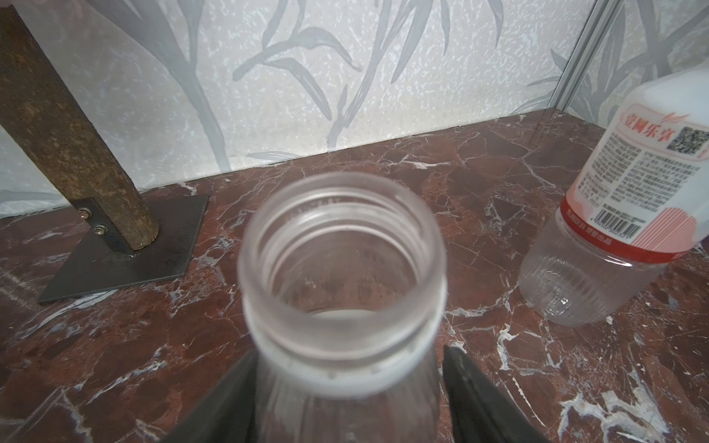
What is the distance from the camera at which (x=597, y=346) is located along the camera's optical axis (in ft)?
0.731

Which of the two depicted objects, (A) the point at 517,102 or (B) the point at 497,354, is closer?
(B) the point at 497,354

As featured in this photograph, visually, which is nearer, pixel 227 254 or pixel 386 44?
pixel 227 254

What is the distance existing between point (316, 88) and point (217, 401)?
1.491 feet

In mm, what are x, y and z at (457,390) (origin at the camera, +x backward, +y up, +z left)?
(-74, -47, -31)

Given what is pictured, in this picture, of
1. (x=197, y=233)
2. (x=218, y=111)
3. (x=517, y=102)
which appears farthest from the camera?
(x=517, y=102)

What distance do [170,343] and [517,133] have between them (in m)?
0.644

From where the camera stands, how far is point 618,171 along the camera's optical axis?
15.6 cm

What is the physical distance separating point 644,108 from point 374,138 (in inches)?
16.65

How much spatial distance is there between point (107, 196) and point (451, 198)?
41.5 cm

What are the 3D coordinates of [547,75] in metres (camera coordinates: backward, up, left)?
(-0.602, 0.328, -0.470)

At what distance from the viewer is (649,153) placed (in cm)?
14.1

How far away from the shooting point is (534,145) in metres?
0.478

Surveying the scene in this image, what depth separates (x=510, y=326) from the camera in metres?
0.235

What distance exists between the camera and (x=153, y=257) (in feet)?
0.961

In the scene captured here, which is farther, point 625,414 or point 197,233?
point 197,233

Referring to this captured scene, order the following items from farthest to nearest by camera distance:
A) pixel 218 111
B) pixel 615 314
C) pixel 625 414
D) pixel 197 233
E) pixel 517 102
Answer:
pixel 517 102, pixel 218 111, pixel 197 233, pixel 615 314, pixel 625 414

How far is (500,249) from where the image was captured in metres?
0.302

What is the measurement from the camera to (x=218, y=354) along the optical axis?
221 mm

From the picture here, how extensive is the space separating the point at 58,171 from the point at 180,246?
121 mm

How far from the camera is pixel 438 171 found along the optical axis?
422 millimetres

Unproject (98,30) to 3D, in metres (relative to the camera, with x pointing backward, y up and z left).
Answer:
(-0.308, 0.220, 0.316)

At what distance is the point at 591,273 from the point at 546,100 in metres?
0.653
